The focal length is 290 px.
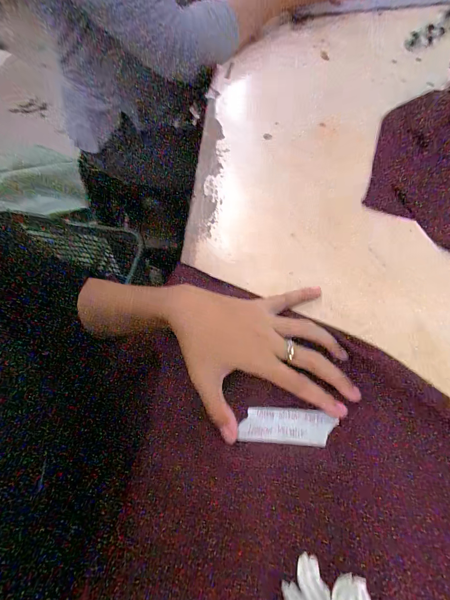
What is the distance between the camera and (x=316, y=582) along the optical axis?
0.19 meters

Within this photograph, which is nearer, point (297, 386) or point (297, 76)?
point (297, 386)

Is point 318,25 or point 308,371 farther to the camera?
point 318,25

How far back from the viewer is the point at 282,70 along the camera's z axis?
584 millimetres

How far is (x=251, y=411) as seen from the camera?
24.3 cm

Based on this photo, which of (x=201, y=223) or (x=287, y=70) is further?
(x=287, y=70)

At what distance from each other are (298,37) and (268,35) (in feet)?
0.17

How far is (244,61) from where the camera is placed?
49.8cm

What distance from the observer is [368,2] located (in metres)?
0.53

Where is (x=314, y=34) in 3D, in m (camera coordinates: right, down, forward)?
(0.147, -0.433, 0.479)

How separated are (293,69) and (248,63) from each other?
133mm

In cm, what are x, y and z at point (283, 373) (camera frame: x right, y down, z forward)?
(4.8, 6.0, 24.1)

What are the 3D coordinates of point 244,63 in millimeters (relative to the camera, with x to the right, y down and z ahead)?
(34, -406, 506)

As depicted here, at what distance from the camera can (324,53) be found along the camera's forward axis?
1.641 feet

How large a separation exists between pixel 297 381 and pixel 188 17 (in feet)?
1.76

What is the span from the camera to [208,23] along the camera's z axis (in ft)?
1.54

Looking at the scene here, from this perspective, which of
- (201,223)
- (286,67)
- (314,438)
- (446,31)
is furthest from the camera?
(286,67)

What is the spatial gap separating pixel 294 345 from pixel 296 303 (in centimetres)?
5.1

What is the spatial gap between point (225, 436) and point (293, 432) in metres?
0.05

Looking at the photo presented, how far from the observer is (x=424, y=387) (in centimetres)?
21.4

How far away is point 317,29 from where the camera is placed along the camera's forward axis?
0.48 meters

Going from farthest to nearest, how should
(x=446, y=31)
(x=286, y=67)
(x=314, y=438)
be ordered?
(x=286, y=67)
(x=446, y=31)
(x=314, y=438)
